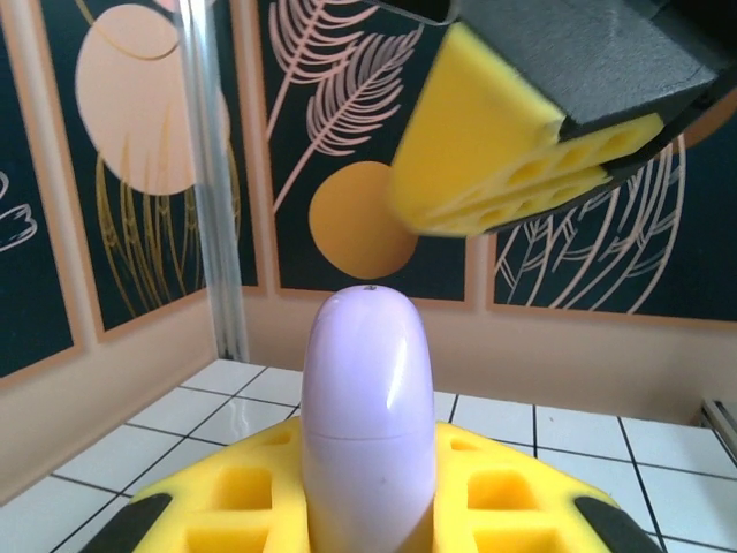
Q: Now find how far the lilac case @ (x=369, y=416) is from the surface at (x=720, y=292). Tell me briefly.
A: Best guess: 668 millimetres.
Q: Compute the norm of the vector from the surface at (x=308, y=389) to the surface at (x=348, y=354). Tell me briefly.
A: Roughly 8 millimetres.
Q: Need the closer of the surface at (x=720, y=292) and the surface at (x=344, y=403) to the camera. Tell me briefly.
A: the surface at (x=344, y=403)
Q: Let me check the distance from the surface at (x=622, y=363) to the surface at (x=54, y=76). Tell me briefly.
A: Somewhere around 788 millimetres.
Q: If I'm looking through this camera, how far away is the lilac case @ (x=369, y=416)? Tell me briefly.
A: Maybe 59 millimetres.
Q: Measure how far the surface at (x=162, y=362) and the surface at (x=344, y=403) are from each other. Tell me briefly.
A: Approximately 705 millimetres.
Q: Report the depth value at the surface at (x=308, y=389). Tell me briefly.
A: About 65 millimetres.
